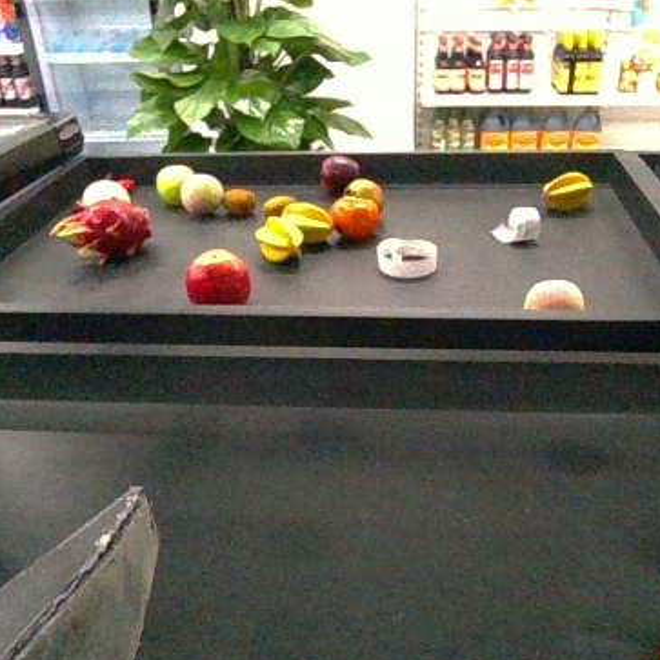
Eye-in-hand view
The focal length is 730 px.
With the camera turning rightward, would whatever is at the centre of the current view leave the shot earlier or later than the red apple at pixel (217, 275)? Answer in JSON.
=> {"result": "later"}
Would pulling the display tray at pixel (620, 288) to the left bring it closer to the centre of the photo? Answer in JSON.
=> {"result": "yes"}
Seen from the camera, does reaching the dragon fruit at pixel (108, 230) from its left put the hand between the red apple at pixel (217, 275) and the dragon fruit at pixel (108, 230)? Answer in JSON.
=> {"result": "no"}
